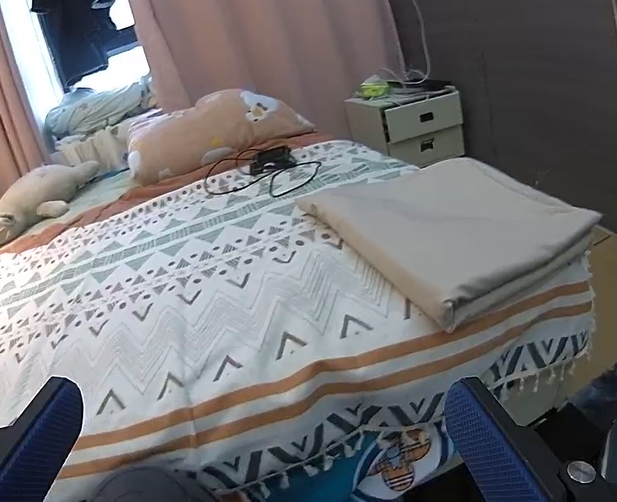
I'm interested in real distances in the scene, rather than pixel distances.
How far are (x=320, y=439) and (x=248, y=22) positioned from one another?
187.9cm

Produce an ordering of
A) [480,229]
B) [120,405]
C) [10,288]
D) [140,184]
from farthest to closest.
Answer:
[140,184] > [10,288] > [480,229] > [120,405]

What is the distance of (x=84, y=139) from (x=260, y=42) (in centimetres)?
96.1

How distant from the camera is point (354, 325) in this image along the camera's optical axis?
56.7 cm

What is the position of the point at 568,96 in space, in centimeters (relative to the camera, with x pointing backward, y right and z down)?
(-129.5, 92.3, -53.0)

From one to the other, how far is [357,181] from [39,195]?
1253mm

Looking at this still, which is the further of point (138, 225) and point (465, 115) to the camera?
point (465, 115)

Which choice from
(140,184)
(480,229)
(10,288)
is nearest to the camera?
(480,229)

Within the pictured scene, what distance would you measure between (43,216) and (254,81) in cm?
113.2

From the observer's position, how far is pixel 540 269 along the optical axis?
590 mm

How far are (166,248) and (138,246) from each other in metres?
0.10

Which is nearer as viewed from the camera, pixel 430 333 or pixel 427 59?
pixel 430 333

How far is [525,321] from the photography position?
0.59 m

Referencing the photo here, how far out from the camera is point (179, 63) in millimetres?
1821

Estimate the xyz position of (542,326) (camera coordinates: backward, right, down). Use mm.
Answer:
(-618, 367, 116)

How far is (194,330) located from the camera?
2.008ft

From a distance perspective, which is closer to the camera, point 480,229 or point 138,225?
point 480,229

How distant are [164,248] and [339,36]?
5.286 feet

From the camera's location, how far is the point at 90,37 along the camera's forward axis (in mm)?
1955

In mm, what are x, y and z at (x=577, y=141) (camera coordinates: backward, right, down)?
(-1334, 965, -383)

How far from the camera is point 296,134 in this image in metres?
1.51

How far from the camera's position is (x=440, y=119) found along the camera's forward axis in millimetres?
1906

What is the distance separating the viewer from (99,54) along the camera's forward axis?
2.05 metres
